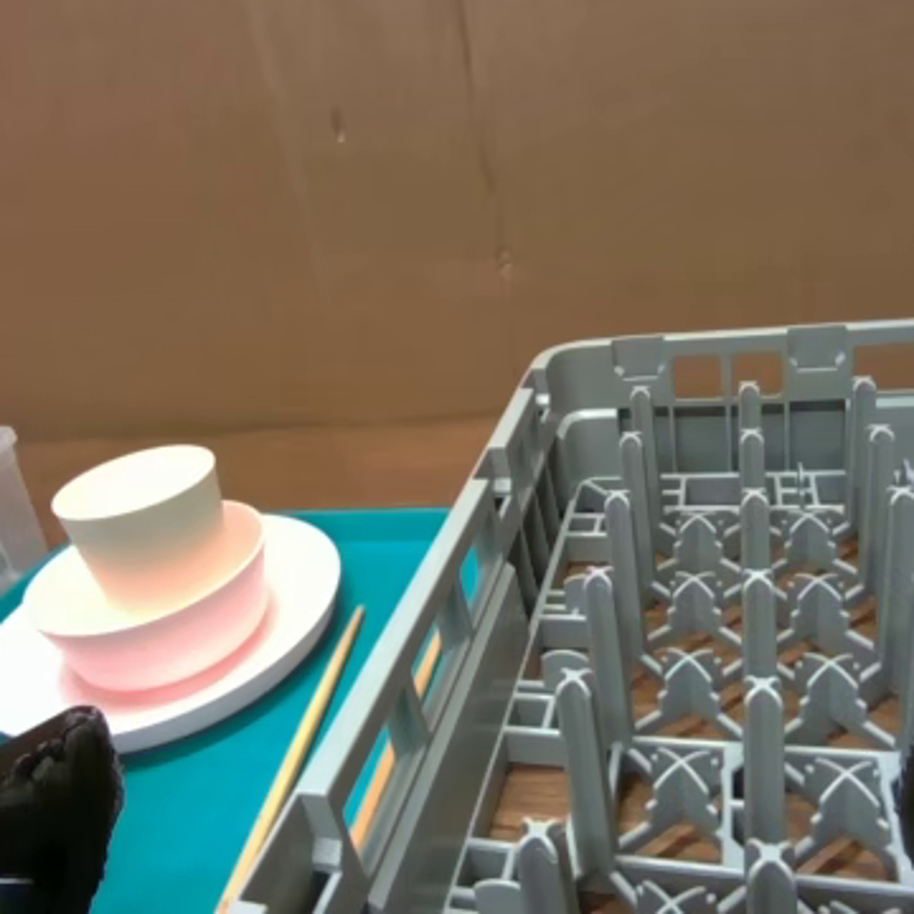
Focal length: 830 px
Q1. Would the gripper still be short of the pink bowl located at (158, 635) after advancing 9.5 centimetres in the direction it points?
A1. Yes

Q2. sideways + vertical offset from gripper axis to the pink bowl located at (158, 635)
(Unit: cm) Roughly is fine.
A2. Move 16 centimetres to the left and 16 centimetres down.

